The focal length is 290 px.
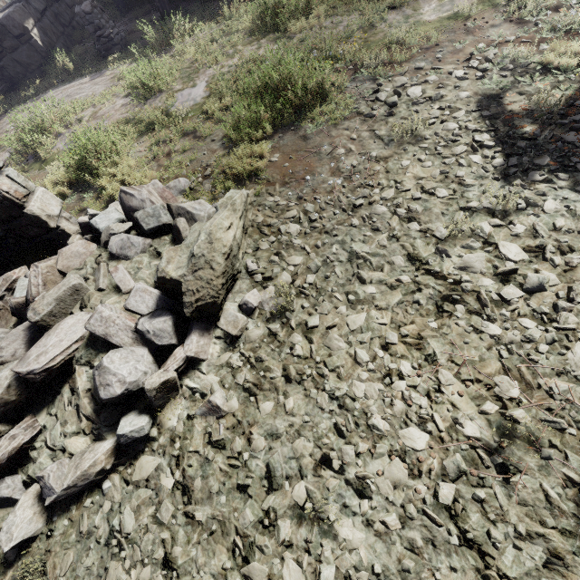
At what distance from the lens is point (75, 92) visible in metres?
8.33

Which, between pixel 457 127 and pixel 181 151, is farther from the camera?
pixel 181 151

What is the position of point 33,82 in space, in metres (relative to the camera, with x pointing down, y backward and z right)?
(-7.26, -10.17, -8.98)

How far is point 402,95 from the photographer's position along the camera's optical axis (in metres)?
4.77

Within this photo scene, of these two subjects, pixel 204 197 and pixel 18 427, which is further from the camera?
pixel 204 197

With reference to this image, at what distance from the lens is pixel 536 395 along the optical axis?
8.22 feet

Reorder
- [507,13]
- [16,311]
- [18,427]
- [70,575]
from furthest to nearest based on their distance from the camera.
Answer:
[507,13] > [16,311] > [18,427] > [70,575]

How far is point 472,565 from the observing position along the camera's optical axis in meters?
2.17

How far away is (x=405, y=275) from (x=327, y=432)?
6.14 feet

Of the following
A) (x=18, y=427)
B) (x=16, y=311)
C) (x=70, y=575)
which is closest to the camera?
(x=70, y=575)

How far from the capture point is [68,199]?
5891 mm

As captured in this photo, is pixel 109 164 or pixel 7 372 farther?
pixel 109 164

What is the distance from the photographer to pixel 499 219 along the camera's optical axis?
3311mm

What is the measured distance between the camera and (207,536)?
2.69 metres

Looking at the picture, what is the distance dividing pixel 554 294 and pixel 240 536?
3735mm

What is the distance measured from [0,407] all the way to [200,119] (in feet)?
18.7

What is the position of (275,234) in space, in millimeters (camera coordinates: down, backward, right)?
(-779, -4051, -196)

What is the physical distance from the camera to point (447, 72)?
188 inches

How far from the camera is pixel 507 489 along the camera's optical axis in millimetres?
2291

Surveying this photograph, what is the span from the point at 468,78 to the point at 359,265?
3.74 meters

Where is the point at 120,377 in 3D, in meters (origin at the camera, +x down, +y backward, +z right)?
(0.89, -2.95, -1.73)

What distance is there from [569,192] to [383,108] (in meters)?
2.89

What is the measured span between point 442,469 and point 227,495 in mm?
1983
